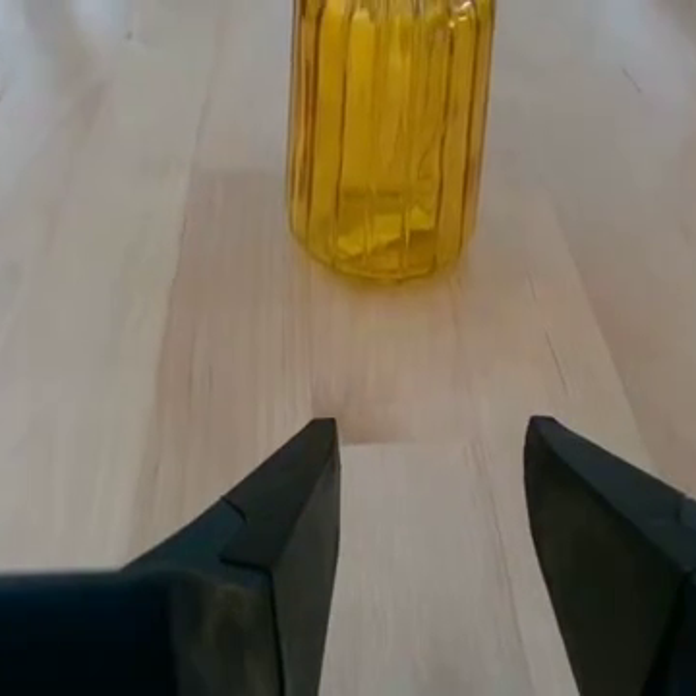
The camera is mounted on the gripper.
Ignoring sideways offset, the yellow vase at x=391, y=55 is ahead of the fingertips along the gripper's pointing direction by 0.093 m.
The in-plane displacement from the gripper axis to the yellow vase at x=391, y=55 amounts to 0.005 m to the left and 0.071 m up.
